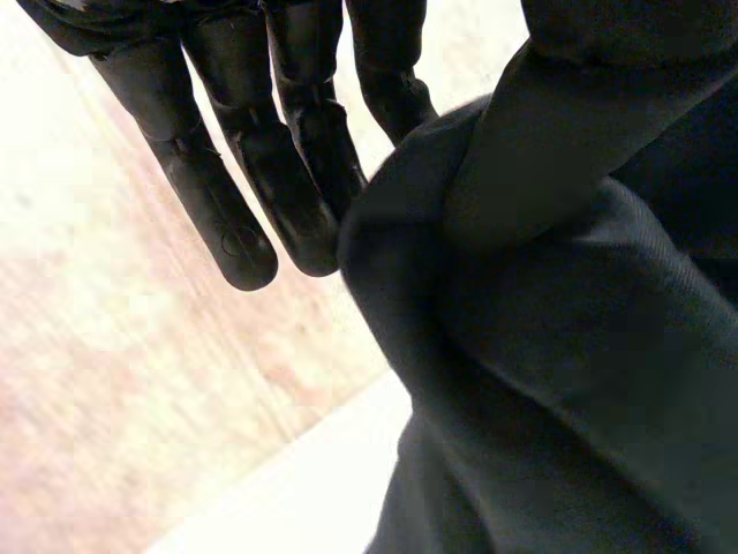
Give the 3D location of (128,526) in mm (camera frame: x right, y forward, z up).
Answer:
(-325, 604, -331)

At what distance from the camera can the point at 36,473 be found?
1.859 feet

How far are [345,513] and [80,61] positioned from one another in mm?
676

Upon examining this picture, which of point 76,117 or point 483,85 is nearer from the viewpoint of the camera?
point 76,117

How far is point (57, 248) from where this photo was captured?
0.591 meters

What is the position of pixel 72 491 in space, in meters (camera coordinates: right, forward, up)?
(-0.386, 0.581, -0.272)

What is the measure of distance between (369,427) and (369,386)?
0.482ft

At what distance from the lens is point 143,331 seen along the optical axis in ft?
2.061

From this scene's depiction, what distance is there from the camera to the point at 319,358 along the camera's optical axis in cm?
73.2

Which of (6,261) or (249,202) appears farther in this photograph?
(249,202)

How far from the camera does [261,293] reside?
2.297 feet

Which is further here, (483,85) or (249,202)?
(483,85)

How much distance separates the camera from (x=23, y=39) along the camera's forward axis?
592mm

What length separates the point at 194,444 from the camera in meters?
0.645

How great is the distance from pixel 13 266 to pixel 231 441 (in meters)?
0.370

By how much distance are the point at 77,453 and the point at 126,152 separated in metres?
0.410

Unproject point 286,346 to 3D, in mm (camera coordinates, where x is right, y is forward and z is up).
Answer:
(-131, 711, -103)

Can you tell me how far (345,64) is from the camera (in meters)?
0.785

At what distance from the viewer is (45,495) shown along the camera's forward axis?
569 mm

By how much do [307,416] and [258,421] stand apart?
7.6 centimetres

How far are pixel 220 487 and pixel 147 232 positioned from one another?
0.383 m
